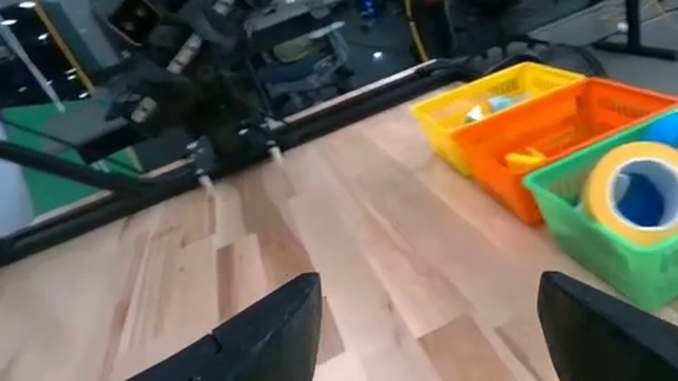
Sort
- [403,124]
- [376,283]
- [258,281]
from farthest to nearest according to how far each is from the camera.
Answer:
[403,124] → [258,281] → [376,283]

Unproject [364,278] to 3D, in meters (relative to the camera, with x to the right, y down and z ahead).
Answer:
(0.022, 0.071, 0.372)

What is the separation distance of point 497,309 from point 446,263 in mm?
67

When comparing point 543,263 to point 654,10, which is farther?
point 654,10

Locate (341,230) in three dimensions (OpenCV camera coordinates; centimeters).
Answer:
(0.4, 3.9, 45.3)

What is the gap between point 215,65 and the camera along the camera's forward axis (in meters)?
0.558

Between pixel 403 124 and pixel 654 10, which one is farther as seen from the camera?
pixel 654 10

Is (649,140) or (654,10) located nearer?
(649,140)

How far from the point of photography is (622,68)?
107.04 inches

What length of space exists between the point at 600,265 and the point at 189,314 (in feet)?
1.089

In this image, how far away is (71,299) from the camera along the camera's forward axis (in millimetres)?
522

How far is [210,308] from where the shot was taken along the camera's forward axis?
0.412 metres

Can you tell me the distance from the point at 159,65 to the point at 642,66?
3.002m

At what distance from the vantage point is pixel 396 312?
0.323 metres

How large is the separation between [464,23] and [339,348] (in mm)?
3354

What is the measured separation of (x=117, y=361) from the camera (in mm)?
394

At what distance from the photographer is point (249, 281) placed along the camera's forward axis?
429 millimetres

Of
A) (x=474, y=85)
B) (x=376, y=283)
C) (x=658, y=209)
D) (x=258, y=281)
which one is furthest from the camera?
(x=474, y=85)

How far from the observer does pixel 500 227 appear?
36.5 cm

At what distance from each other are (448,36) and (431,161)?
286.5cm

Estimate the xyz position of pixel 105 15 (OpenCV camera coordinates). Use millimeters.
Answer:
(-230, -174, 498)

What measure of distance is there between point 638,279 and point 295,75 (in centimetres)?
315.0

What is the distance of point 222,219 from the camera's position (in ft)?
1.890
